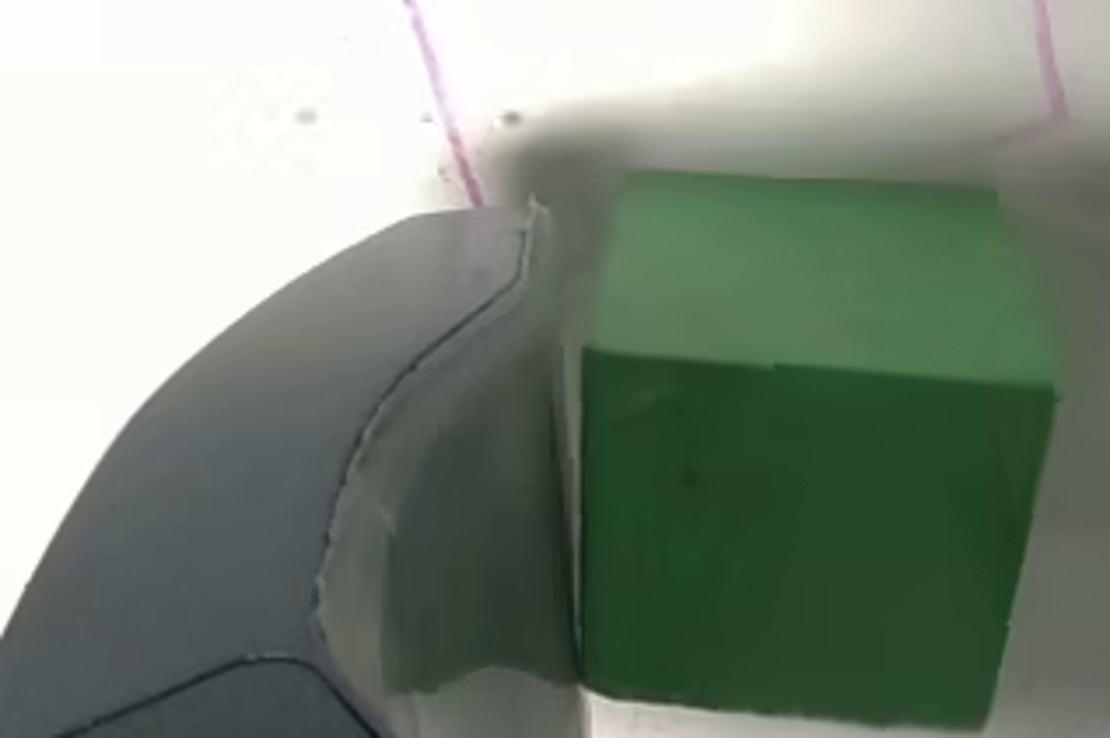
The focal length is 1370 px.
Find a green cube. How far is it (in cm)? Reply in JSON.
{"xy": [817, 365], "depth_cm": 11.0}
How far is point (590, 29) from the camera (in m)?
0.139
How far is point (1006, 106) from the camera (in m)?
0.136
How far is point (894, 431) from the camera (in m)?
0.112
